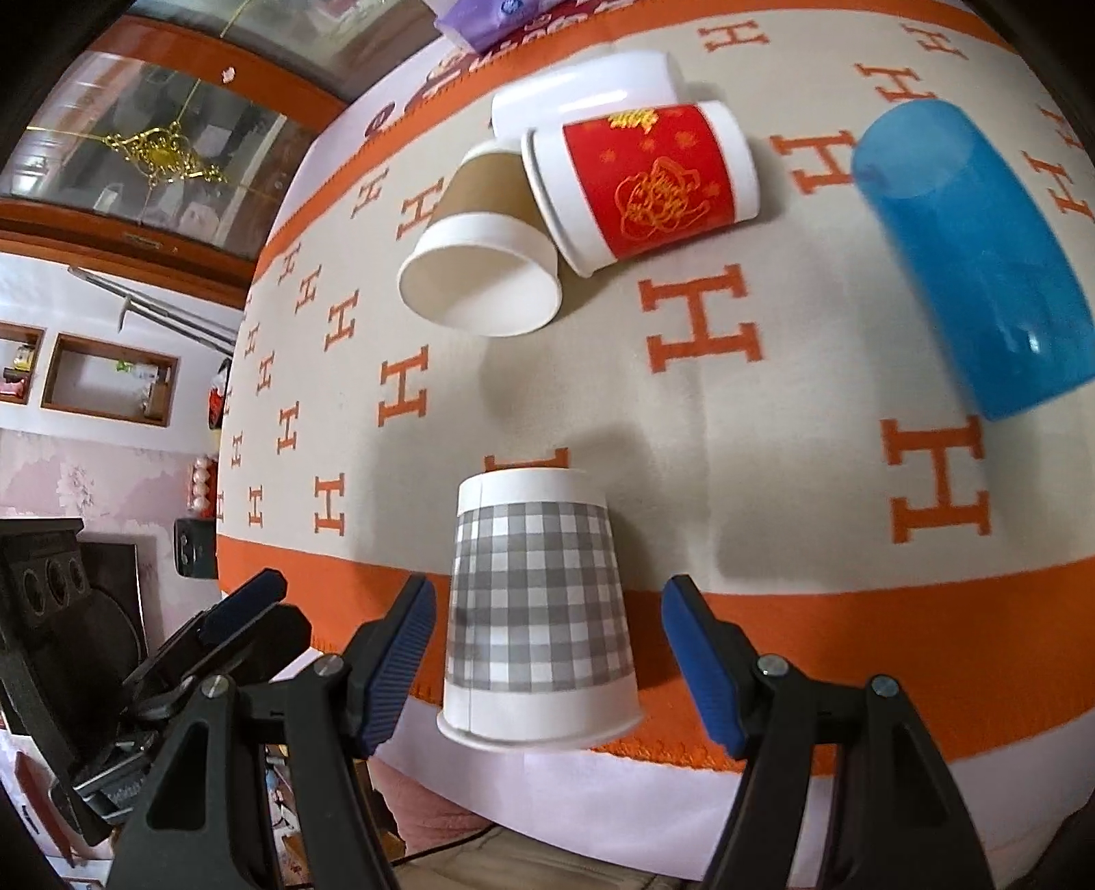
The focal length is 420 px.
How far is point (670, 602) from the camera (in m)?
0.11
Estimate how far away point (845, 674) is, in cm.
10.8
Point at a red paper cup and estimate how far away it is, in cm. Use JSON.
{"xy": [629, 183], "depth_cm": 11.4}
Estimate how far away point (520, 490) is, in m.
0.13
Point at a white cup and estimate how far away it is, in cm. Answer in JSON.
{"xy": [538, 656], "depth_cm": 10.8}
